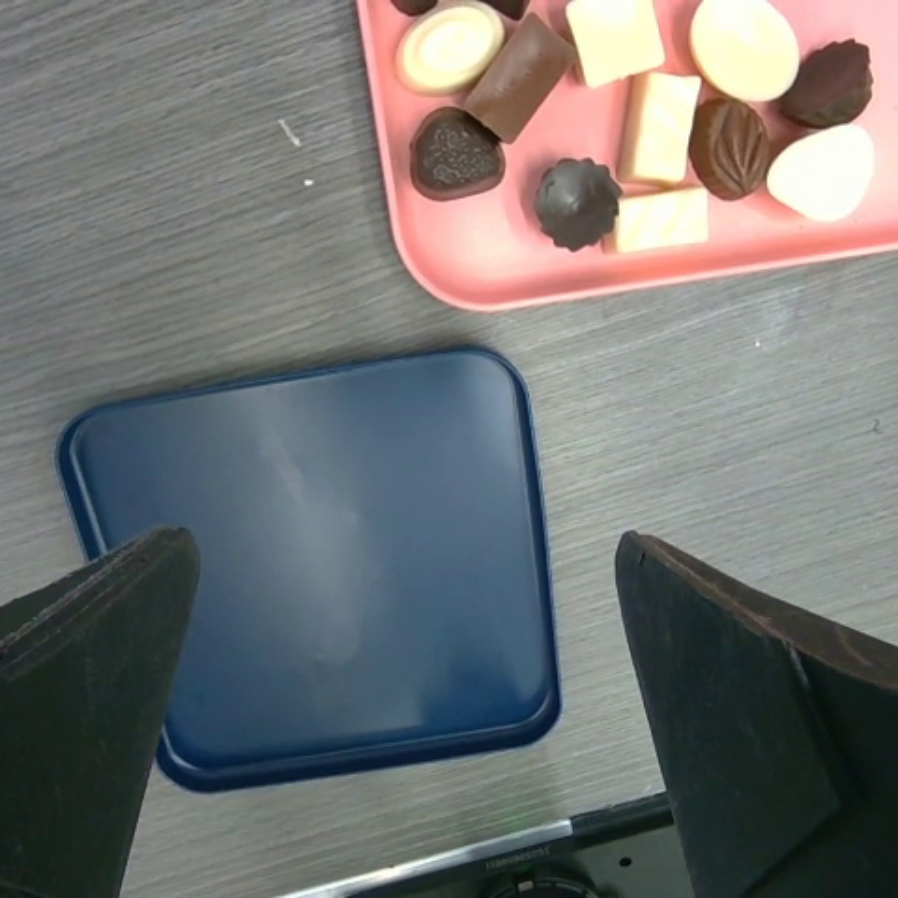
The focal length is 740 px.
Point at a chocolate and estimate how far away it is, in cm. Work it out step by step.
Position in the image: (827, 94)
Endpoints: (801, 68), (866, 106)
Size in pixels = √((866 - 801)² + (106 - 68)²) = 75 px
Actual size ≈ 2.5 cm
Distance from the camera = focal length × actual size / size in pixels = 740 × 2.5 / 75 = 24.7 cm
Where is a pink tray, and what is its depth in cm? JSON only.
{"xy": [479, 251], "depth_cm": 27.2}
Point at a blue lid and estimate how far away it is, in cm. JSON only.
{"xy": [358, 504], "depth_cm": 30.5}
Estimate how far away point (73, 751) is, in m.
0.096
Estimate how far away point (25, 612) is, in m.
0.095
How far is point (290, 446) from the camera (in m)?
0.296
